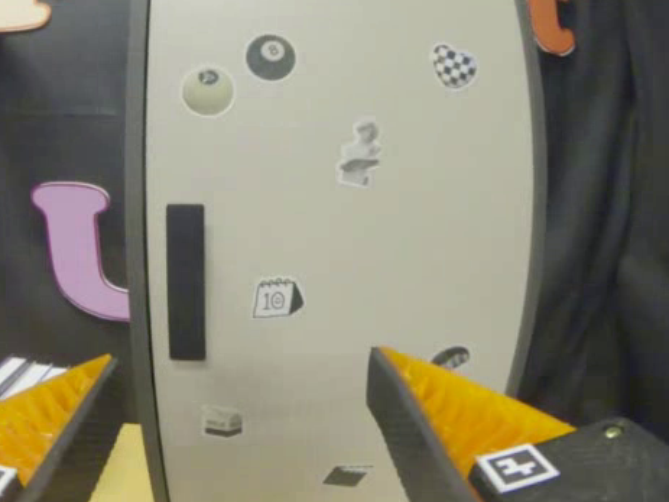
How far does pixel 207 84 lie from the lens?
337 mm

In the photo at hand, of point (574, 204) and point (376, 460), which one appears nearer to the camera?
point (376, 460)

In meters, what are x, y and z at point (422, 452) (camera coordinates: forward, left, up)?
(0.108, -0.024, -0.058)

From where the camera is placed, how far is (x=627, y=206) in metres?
1.01

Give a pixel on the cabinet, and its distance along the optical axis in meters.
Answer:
[331, 200], 0.377 meters

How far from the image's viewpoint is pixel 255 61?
13.42 inches

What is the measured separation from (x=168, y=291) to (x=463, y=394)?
0.933ft

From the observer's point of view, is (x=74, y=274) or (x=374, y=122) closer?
(x=374, y=122)

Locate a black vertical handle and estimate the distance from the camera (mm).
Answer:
(184, 281), 359 mm

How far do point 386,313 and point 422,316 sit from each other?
35mm

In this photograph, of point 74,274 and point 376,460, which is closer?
point 376,460

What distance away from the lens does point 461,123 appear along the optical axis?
38.8 cm

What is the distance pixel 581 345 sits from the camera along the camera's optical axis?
3.709ft

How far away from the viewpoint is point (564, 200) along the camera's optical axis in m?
1.12

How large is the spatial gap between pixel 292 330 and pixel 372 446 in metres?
0.18

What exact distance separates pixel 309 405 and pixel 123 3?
80.8cm

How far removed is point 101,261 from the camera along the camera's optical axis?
2.612 ft

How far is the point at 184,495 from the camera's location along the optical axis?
42.0 cm

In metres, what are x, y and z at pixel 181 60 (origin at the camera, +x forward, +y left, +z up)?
(0.328, 0.117, 0.170)
